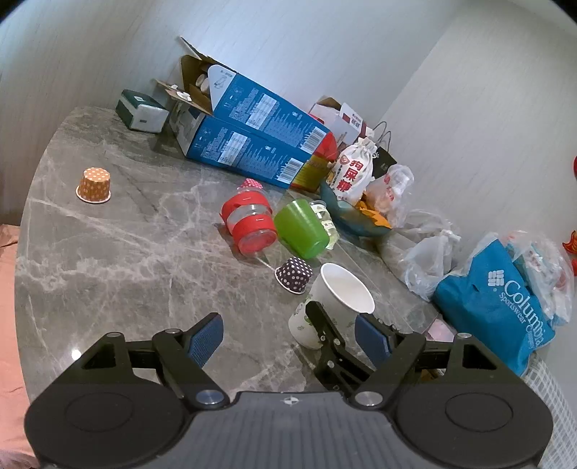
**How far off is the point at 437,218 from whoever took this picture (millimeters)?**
about 763 mm

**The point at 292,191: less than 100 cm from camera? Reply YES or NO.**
YES

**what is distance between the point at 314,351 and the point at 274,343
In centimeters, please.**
about 5.3 cm

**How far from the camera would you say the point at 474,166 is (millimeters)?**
about 835 mm

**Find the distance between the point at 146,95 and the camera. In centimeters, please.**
about 52.8 cm

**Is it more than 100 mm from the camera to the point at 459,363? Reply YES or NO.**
NO

